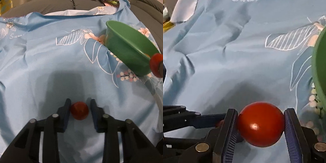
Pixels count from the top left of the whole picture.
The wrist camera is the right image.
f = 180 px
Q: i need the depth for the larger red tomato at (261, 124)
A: 106 millimetres
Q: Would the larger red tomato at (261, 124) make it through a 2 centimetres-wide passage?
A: no
